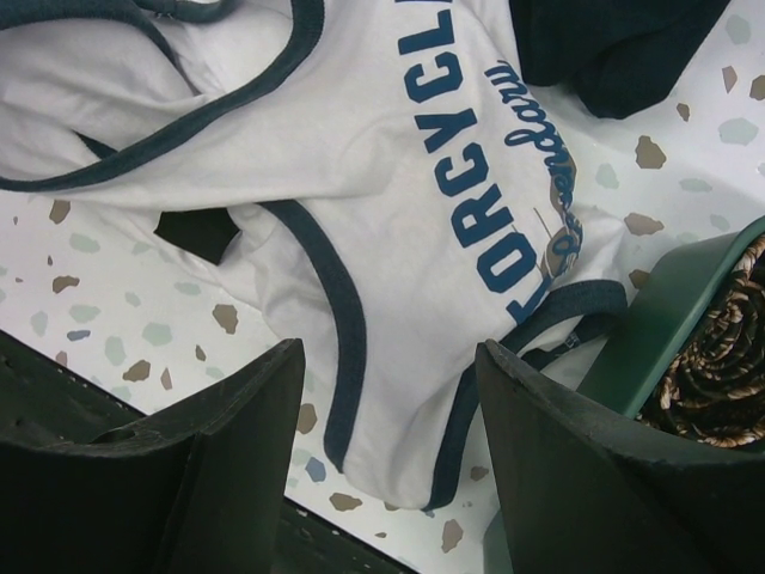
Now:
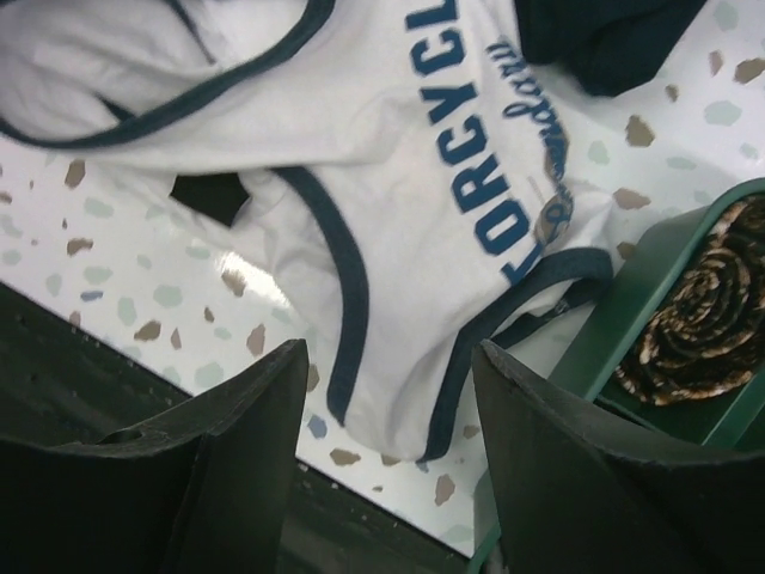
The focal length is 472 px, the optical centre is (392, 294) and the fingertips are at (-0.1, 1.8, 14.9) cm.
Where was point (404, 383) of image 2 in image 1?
[406, 428]
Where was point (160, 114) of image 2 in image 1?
[142, 149]
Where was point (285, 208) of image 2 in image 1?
[275, 244]
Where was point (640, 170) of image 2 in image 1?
[651, 193]
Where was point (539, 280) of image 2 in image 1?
[548, 316]
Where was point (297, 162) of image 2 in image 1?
[287, 195]
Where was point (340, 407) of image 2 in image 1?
[338, 453]
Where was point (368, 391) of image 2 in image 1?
[367, 438]
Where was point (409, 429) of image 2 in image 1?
[412, 476]
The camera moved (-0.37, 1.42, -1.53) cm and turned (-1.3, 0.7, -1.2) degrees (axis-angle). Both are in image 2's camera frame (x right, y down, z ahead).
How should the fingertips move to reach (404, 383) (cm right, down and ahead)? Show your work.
Match in image 1: (406, 428)
Lens distortion: small
With the camera's turn undone = (406, 428) rotated by (1.3, -0.7, 1.2) degrees = (397, 417)
Parallax in y = 417 - 383 = 34 px
Pixels from centre = 417 - 294 = 123 px
Depth = (focal length * move down - pixels from centre * move ahead) / parallax = (472 * 1.42 - 123 * (-1.53)) / 34 = (670.24 - (-188.19)) / 34 = 858.43 / 34 = 25.2 cm
Right of the camera = (x - centre x) * depth / focal length = (404 - 392) * 25.2 / 472 = 0.6 cm
Down from the camera = (y - centre y) * depth / focal length = (383 - 294) * 25.2 / 472 = 4.8 cm
Offset = (right, down, depth) - fingertips = (0.6, 4.8, 25.2) - (-0.1, 1.8, 14.9) = (0.7, 3.0, 10.3) cm
If I closed now, would that point be between the fingertips? no
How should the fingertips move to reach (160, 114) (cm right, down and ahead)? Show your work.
Match in image 1: (142, 149)
Lens distortion: small
With the camera's turn undone = (142, 149) rotated by (1.3, -0.7, 1.2) degrees = (136, 131)
Parallax in x = 136 - 160 = -24 px
Pixels from centre = 136 - 392 = -256 px
Depth = (focal length * move right - pixels from centre * move ahead) / parallax = (472 * (-0.37) - (-256) * (-1.53)) / (-24) = (-174.64 - 391.68) / (-24) = -566.32 / (-24) = 23.6 cm
Right of the camera = (x - centre x) * depth / focal length = (160 - 392) * 23.6 / 472 = -11.6 cm
Down from the camera = (y - centre y) * depth / focal length = (114 - 294) * 23.6 / 472 = -9.0 cm
Offset = (right, down, depth) - fingertips = (-11.6, -9.0, 23.6) - (-0.1, 1.8, 14.9) = (-11.5, -10.8, 8.7) cm
If I closed now, would that point be between the fingertips? no
